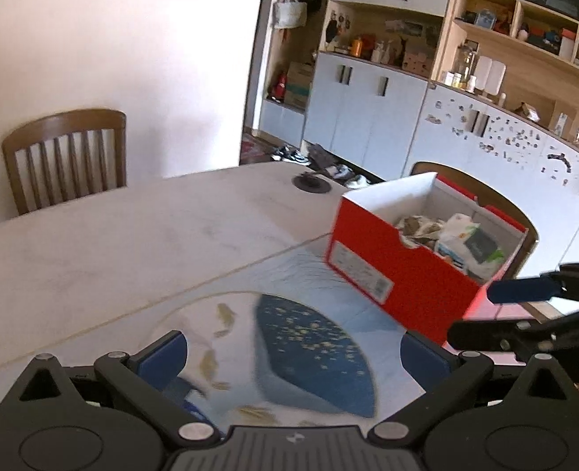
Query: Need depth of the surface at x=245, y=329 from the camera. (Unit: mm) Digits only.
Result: 336
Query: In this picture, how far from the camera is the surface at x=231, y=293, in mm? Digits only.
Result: 376
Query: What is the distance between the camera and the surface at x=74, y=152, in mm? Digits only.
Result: 911
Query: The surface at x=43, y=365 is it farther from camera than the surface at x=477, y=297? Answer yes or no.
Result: No.
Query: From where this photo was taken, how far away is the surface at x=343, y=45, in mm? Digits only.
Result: 2341
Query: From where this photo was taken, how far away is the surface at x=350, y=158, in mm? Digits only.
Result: 2412
